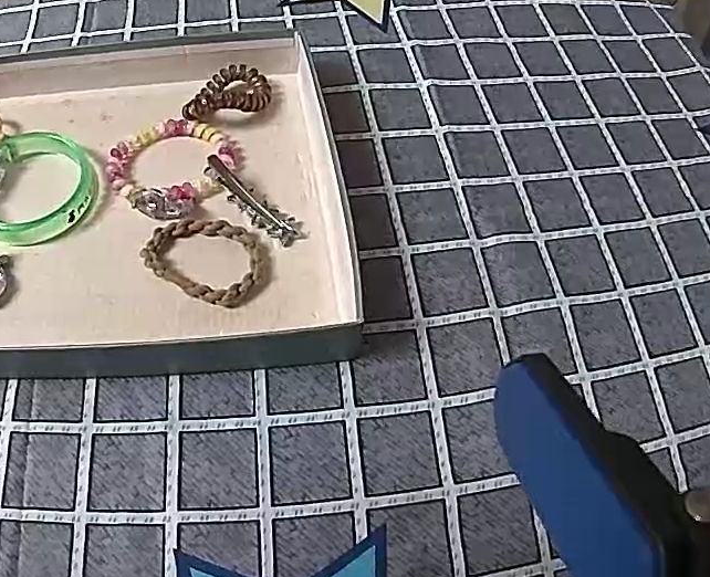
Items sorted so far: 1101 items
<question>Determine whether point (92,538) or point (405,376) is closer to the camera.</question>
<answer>Point (92,538)</answer>
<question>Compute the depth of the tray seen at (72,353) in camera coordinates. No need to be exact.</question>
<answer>Roughly 28 cm</answer>
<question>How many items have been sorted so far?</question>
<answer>1101 items</answer>
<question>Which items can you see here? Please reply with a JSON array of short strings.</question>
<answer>["open shallow box", "green bangle", "pink and yellow beaded bracelet", "brown coiled hair tie", "hair clip", "brown braided bracelet", "checked tablecloth", "blue and black gripper finger"]</answer>
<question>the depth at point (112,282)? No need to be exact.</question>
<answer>Roughly 33 cm</answer>
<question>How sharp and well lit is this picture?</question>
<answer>It is reasonably bright but somewhat soft and grainy, with little fine detail.</answer>
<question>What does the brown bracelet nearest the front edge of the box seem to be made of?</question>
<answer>Braided cord or fabric</answer>
